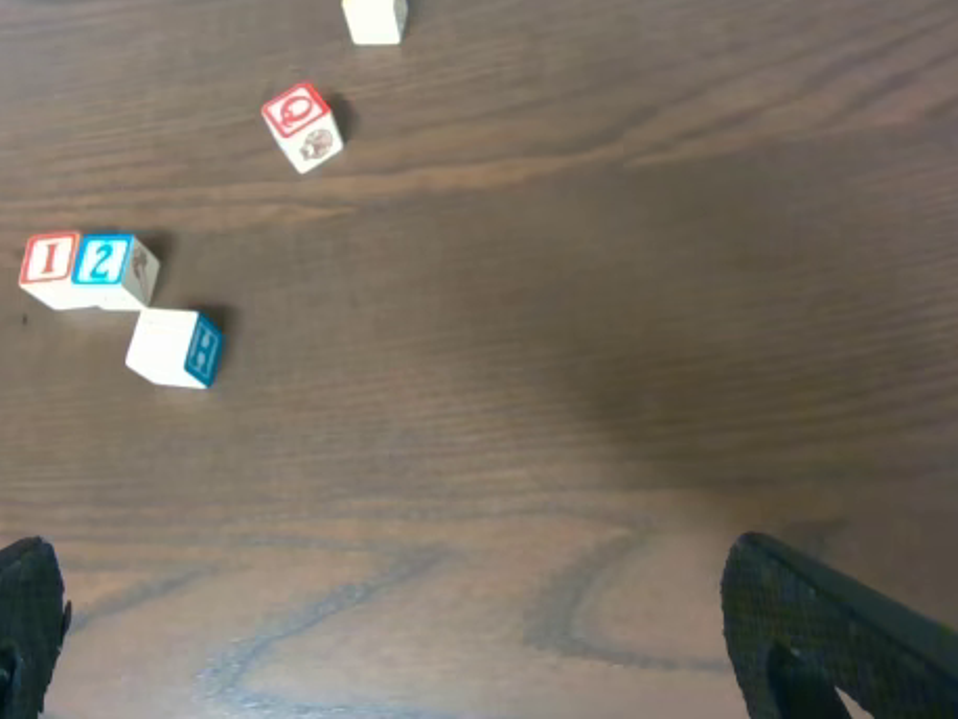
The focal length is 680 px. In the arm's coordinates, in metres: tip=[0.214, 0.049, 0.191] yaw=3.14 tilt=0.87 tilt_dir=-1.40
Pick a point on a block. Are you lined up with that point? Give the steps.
Block: at (176, 341)
Spot straight below the gripper: (484, 627)
Offset right in the picture ≈ -0.134 m
Offset up in the picture ≈ 0.124 m
Picture right, in the arm's axes = (cos(yaw), sin(yaw)) = (cos(3.14), sin(3.14)) = (-1.000, 0.002)
Picture up, in the arm's axes = (-sin(yaw), cos(yaw)) = (-0.002, -1.000)
Move = offset right × picture right + offset up × picture up = -0.134 × (-1.000, 0.002) + 0.124 × (-0.002, -1.000) = (0.134, -0.124) m
Target = tip + move = (0.214, 0.049) + (0.134, -0.124) = (0.348, -0.075) m
Length of the move = √(0.134² + (-0.124)²) = 0.183 m
Lined up (within 0.02 m)? 0.183 ≥ 0.02, so no
